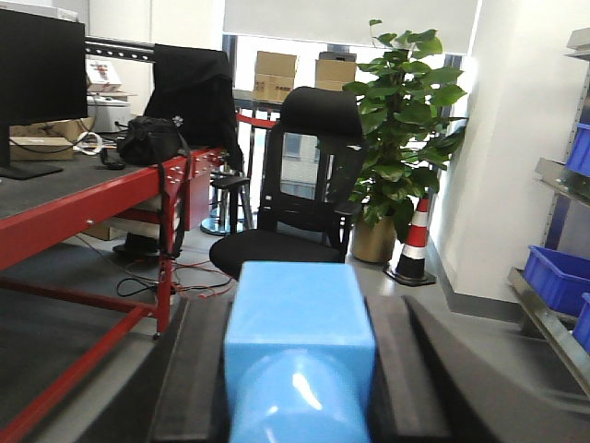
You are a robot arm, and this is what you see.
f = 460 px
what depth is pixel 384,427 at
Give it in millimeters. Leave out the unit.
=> 77
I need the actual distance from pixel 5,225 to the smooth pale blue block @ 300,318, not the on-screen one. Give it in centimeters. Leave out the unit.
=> 111.8
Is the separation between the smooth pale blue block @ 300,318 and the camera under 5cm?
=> no
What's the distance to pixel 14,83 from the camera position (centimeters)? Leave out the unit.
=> 131.7
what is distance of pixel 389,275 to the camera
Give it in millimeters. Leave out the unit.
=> 2943
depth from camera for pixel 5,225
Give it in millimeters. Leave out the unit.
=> 1010
